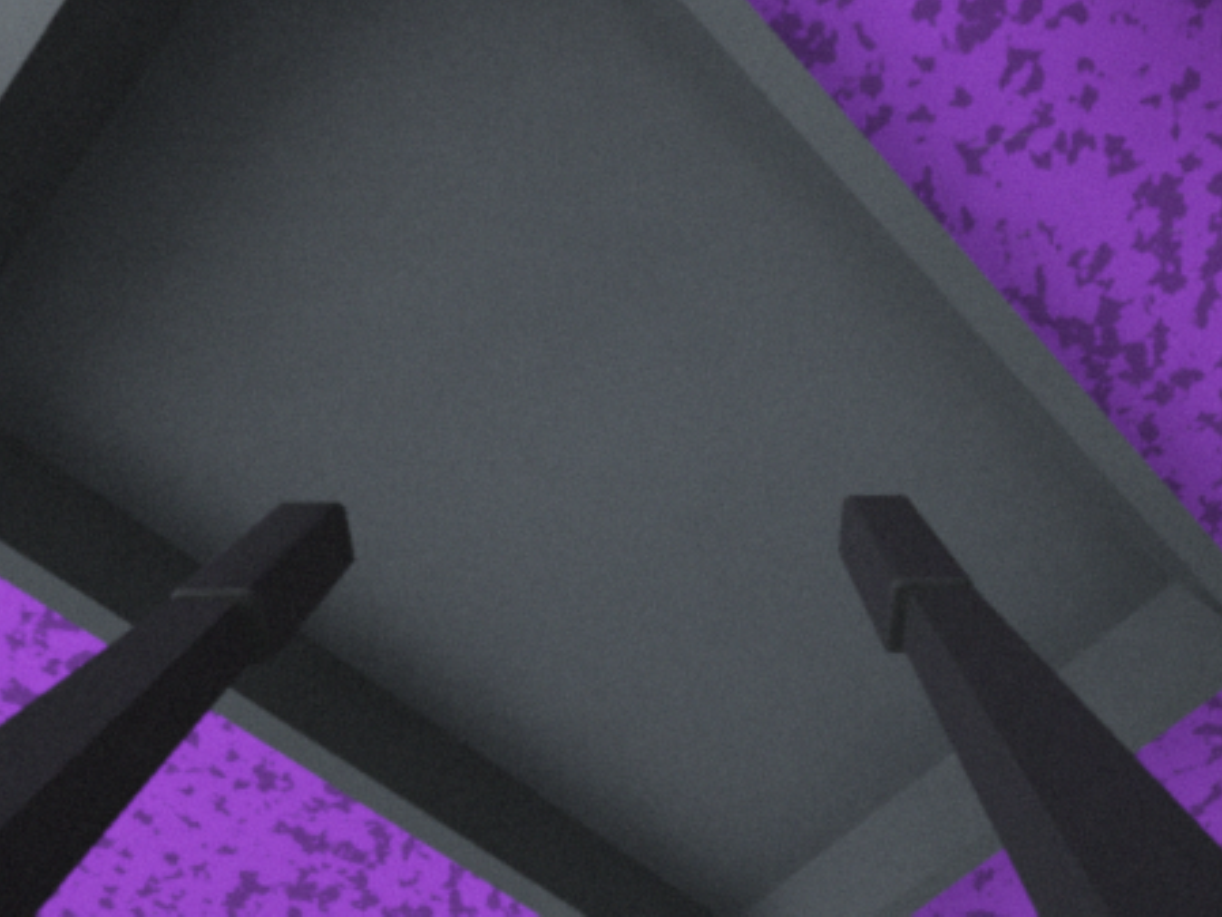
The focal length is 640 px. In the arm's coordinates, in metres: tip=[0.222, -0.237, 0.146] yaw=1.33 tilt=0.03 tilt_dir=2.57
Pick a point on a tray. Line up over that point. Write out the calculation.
Tray: pixel (537, 385)
Where the gripper would land: (619, 409)
Error right in the picture ≈ -0.019 m
Error up in the picture ≈ 0.007 m
Picture right, in the arm's axes = (cos(yaw), sin(yaw)) = (cos(1.33), sin(1.33)) = (0.238, 0.971)
Picture up, in the arm's axes = (-sin(yaw), cos(yaw)) = (-0.971, 0.238)
Move = error right × picture right + error up × picture up = -0.019 × (0.238, 0.971) + 0.007 × (-0.971, 0.238) = (-0.011, -0.017) m
New position = tip + move = (0.222, -0.237) + (-0.011, -0.017) = (0.211, -0.254) m
Length of the move = √((-0.011)² + (-0.017)²) = 0.02025 m
Lined up before moving (within 0.02 m)? 0.02025 ≥ 0.02, so no
